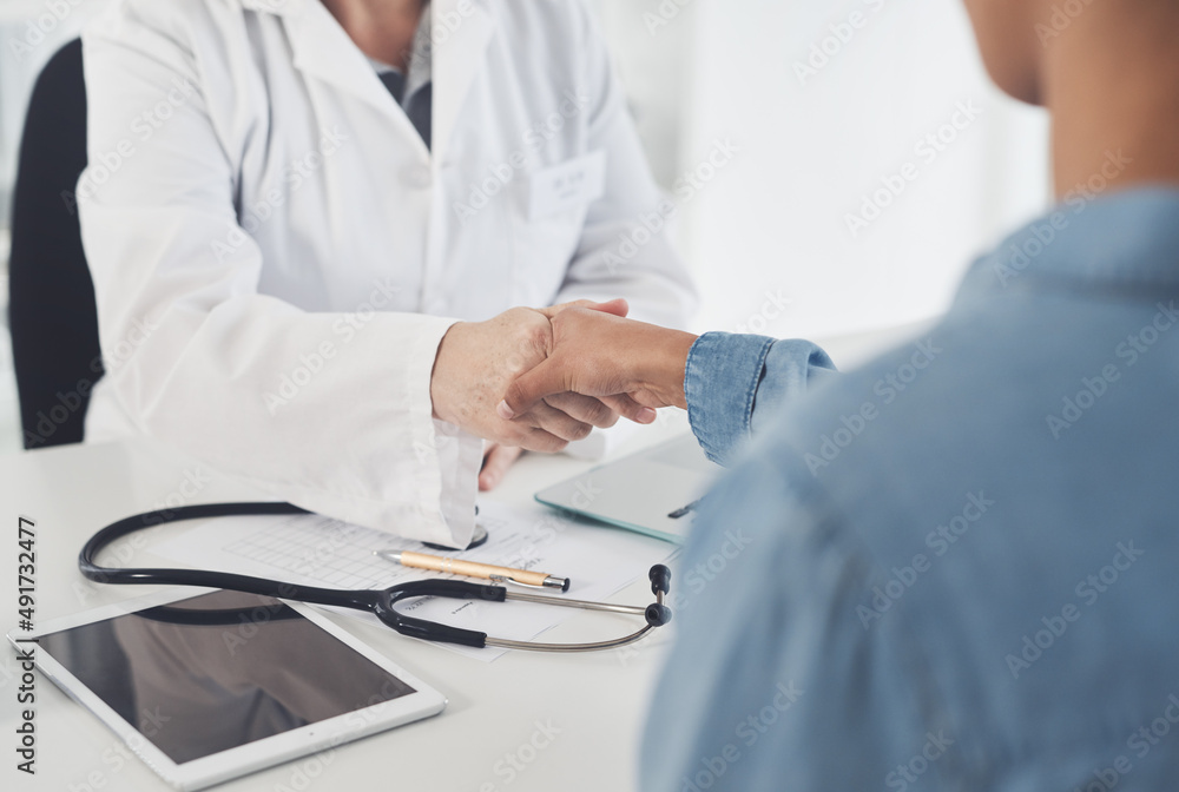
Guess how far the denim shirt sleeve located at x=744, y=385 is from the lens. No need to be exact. I'd estimate 101 cm.
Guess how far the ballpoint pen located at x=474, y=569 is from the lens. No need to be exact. I'd estimate 103 cm.
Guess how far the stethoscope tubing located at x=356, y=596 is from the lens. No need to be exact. I'd estimate 99 cm.
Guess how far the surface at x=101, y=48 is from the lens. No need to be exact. I'd estimate 134 cm.
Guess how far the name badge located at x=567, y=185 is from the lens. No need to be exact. I'd estimate 154 cm.
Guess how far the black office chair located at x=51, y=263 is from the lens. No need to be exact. I'd estimate 146 cm.
